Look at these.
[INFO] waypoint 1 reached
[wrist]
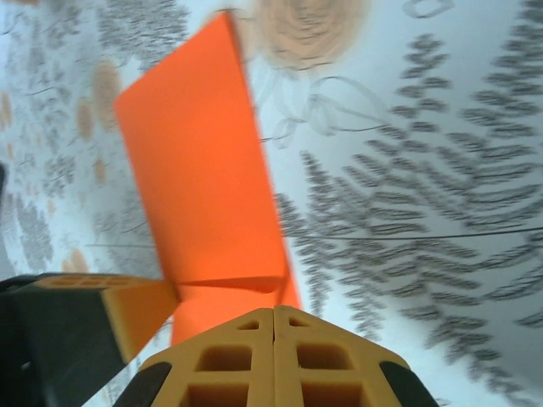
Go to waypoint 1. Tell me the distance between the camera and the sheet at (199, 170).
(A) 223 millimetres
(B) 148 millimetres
B

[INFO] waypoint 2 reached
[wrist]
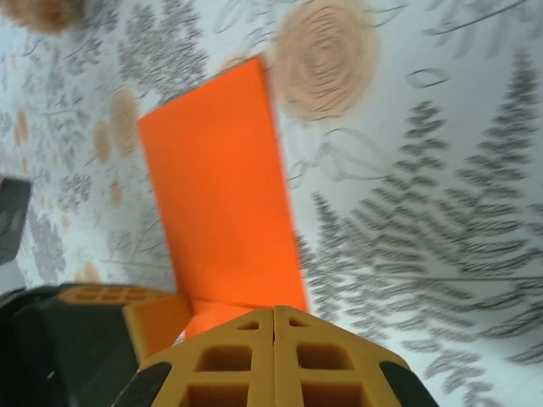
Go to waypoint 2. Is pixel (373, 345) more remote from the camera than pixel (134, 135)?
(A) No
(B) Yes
A

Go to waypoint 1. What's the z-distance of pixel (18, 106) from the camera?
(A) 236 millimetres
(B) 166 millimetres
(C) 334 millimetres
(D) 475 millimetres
C

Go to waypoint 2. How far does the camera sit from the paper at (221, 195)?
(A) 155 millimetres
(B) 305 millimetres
A

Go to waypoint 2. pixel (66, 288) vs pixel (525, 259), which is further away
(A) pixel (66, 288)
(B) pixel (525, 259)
A

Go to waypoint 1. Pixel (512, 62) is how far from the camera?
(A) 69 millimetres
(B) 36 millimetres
A

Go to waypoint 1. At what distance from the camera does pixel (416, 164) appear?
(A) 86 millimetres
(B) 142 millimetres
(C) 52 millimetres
A

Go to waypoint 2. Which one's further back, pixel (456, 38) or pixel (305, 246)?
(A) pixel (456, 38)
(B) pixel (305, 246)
B

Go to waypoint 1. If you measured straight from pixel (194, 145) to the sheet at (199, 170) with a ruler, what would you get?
11 millimetres.

